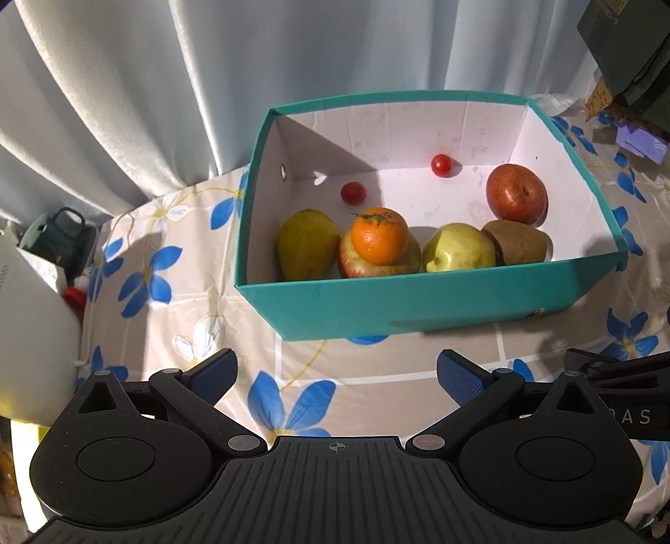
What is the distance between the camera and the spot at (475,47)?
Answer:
Approximately 31.7 cm.
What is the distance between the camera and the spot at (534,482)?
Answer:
Approximately 4.3 cm.
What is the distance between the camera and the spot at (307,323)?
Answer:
Approximately 23.3 cm.
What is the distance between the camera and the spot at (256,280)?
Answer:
Approximately 21.6 cm.
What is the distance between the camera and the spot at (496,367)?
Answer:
Approximately 23.8 cm.
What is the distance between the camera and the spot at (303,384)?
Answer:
Approximately 25.5 cm.
